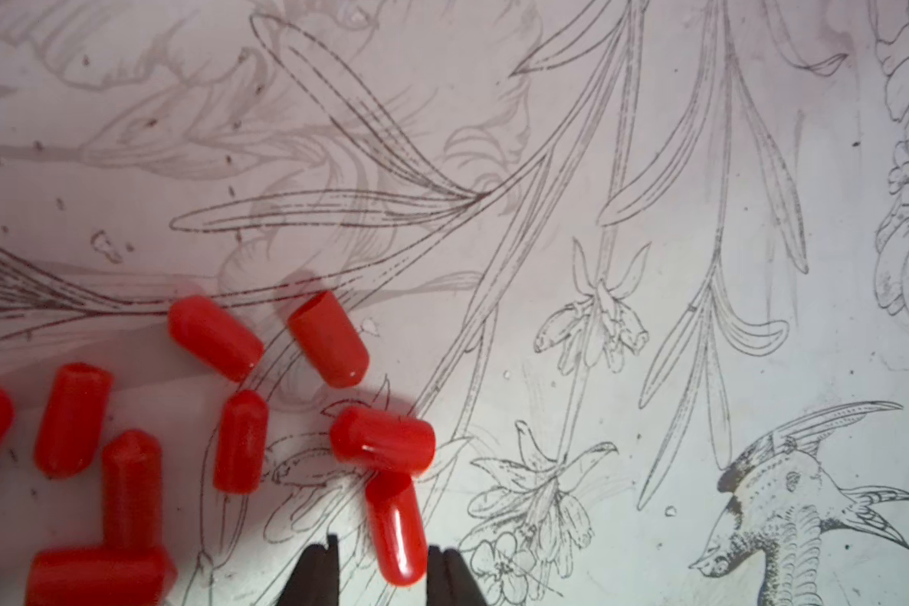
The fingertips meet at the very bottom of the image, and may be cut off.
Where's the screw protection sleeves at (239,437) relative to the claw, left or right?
Left.
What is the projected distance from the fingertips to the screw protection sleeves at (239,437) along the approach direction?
1.4 cm.
